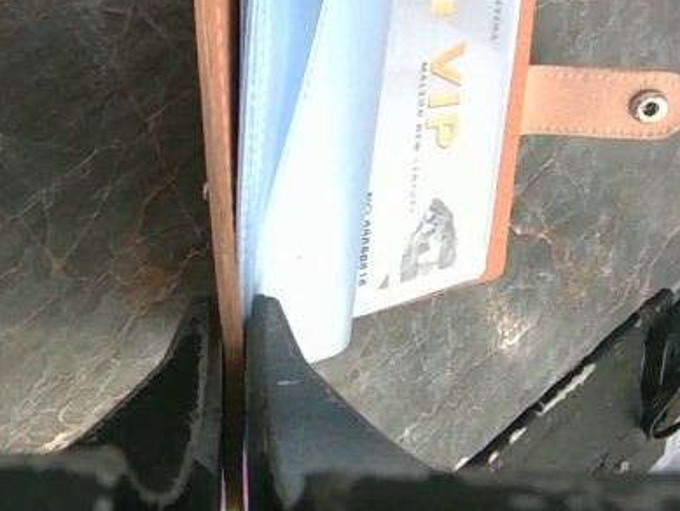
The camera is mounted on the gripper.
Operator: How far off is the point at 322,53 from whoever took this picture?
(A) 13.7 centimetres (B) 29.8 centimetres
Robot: (A) 13.7 centimetres
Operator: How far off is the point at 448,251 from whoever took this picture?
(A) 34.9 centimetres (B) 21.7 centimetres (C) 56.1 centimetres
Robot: (B) 21.7 centimetres
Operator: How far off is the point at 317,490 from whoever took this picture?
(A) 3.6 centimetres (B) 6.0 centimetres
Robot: (A) 3.6 centimetres
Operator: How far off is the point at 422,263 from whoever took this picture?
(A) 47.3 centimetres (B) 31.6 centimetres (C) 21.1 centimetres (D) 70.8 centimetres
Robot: (C) 21.1 centimetres
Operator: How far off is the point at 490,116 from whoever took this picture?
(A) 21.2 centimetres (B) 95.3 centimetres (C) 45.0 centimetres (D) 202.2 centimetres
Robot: (A) 21.2 centimetres
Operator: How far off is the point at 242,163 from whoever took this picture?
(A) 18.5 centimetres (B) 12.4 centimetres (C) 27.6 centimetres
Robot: (B) 12.4 centimetres
